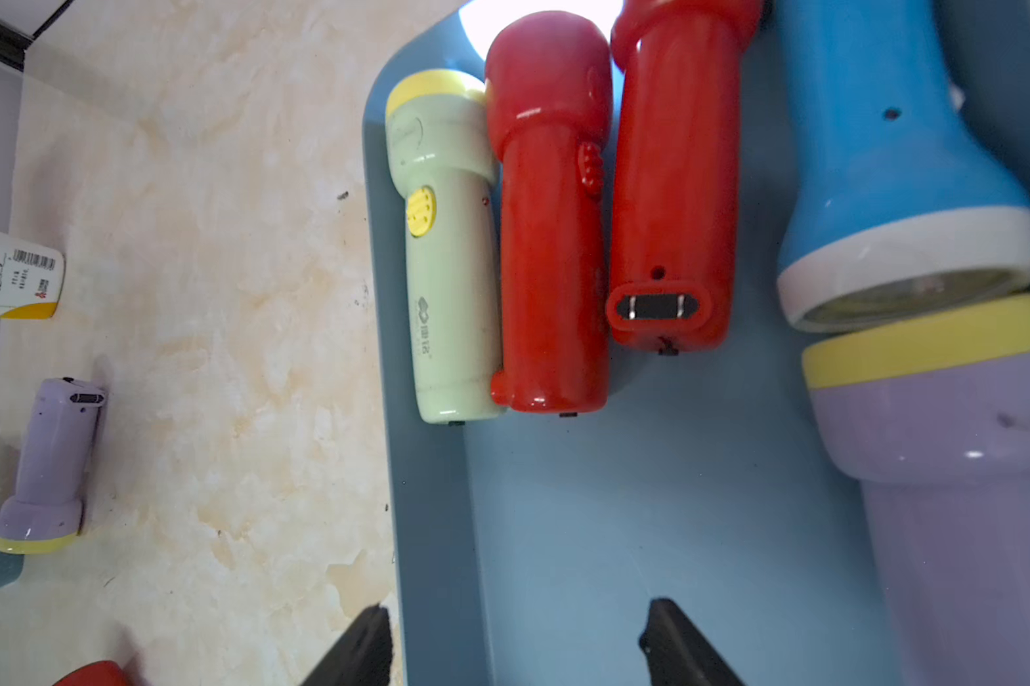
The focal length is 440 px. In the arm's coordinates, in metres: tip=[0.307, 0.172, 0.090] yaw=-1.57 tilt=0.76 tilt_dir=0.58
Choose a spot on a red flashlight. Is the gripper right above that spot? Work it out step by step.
Red flashlight: at (681, 42)
Going straight down, the gripper lands at: (622, 555)
Offset right in the picture ≈ 0.035 m
Offset up in the picture ≈ 0.149 m
Picture right, in the arm's axes = (cos(yaw), sin(yaw)) = (cos(-1.57), sin(-1.57)) = (0.001, -1.000)
Picture up, in the arm's axes = (-sin(yaw), cos(yaw)) = (1.000, 0.001)
Move = offset right × picture right + offset up × picture up = 0.035 × (0.001, -1.000) + 0.149 × (1.000, 0.001) = (0.149, -0.035) m
Target = tip + move = (0.307, 0.172) + (0.149, -0.035) = (0.456, 0.137) m
Length of the move = √(0.149² + (-0.035)²) = 0.153 m
Lined up (within 0.02 m)? 0.153 ≥ 0.02, so no
